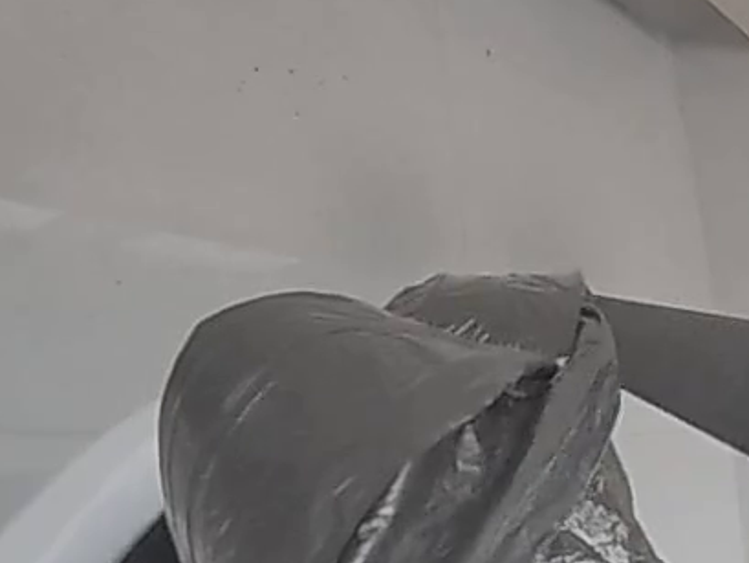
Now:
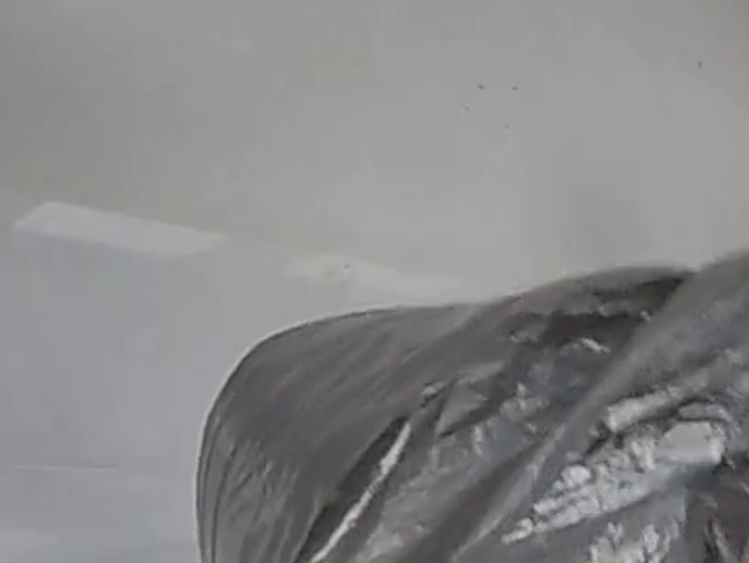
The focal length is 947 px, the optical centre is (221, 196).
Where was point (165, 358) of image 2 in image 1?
out of view
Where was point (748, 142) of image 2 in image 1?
[542, 126]
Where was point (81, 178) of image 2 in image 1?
out of view
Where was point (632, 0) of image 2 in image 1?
out of view
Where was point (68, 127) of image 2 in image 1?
out of view
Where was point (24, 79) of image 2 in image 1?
out of view
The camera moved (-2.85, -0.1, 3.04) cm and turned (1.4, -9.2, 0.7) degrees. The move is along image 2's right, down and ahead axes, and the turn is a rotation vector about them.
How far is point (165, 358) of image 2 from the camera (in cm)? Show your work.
Same point in image 1: out of view, so can't triangulate
Estimated depth ≈ 38.0 cm
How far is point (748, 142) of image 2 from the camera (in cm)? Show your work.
Same point in image 1: (542, 126)
Lens distortion: too large to triangulate
Estimated depth ≈ 71.1 cm
